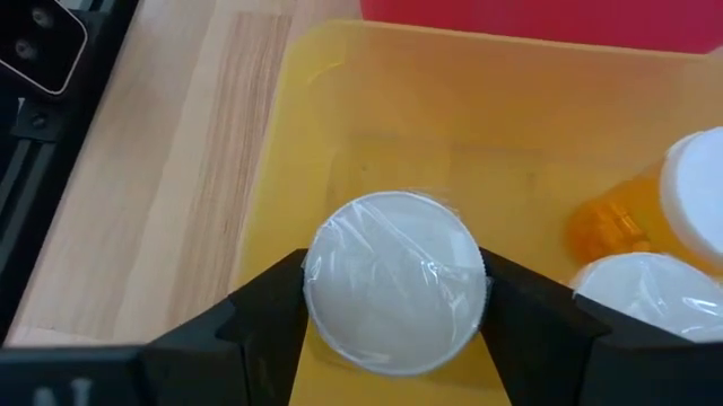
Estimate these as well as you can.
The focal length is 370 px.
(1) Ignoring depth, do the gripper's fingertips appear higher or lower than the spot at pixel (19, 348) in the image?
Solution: Higher.
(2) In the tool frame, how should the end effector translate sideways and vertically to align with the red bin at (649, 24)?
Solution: Right: 0.111 metres; up: 0.072 metres.
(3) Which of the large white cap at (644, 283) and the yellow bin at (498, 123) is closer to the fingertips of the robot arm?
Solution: The large white cap.
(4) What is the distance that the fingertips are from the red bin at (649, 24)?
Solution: About 0.151 metres.
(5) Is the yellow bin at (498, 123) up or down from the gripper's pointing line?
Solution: Up.
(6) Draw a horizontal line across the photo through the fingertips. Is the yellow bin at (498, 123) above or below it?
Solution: Above.
